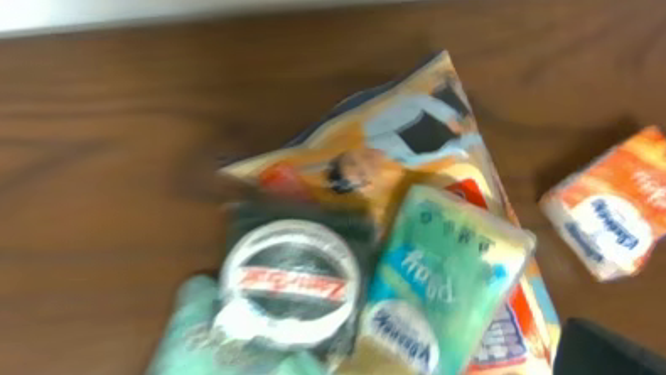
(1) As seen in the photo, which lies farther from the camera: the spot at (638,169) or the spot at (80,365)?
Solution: Of the spot at (638,169) and the spot at (80,365), the camera is farther from the spot at (638,169).
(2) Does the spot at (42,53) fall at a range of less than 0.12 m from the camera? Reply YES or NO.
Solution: NO
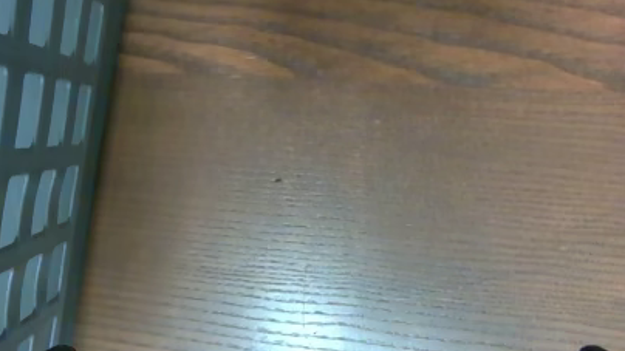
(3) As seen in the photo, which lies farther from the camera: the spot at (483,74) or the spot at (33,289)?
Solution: Of the spot at (483,74) and the spot at (33,289), the camera is farther from the spot at (483,74).
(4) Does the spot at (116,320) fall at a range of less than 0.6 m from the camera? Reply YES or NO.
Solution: YES
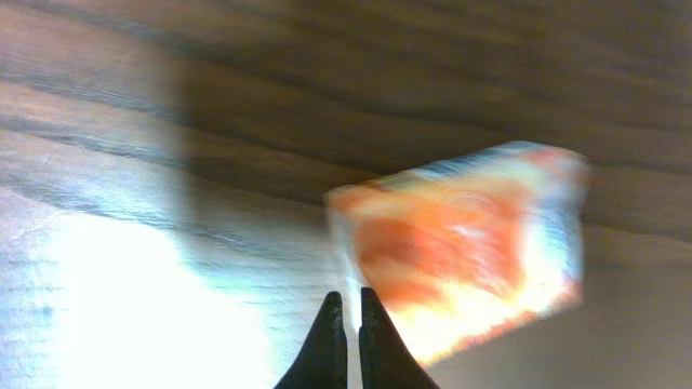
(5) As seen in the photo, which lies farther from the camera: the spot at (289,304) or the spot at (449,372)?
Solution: Of the spot at (289,304) and the spot at (449,372), the camera is farther from the spot at (449,372).
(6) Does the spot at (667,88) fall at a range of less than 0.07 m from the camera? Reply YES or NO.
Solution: NO
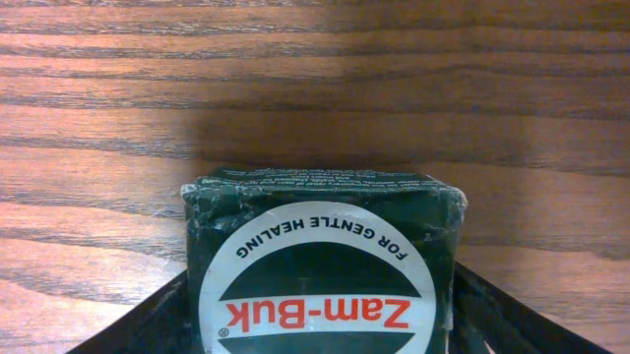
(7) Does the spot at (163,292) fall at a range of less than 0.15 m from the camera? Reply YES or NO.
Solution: YES
